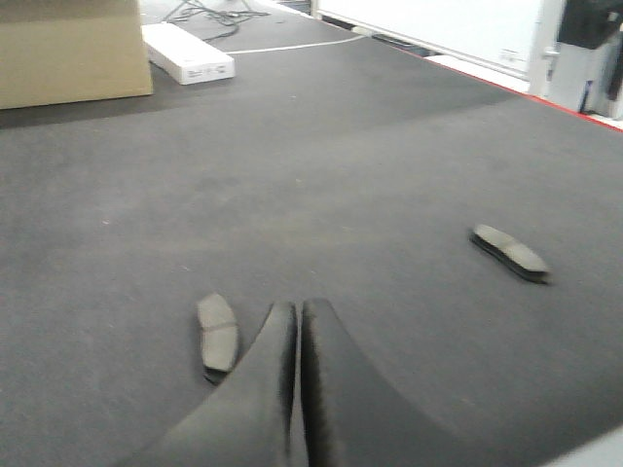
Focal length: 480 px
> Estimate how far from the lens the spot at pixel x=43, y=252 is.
Its depth is about 58.4 centimeters.
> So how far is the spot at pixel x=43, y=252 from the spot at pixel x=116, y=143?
Somewhere around 34.1 centimeters.
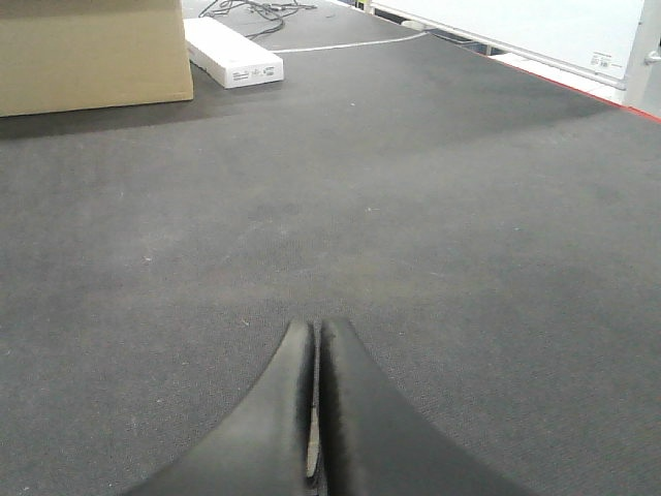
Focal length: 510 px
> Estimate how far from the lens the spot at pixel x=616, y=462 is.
Its depth is about 36.2 centimeters.
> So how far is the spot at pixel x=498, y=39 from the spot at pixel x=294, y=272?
Somewhere around 107.0 centimeters.
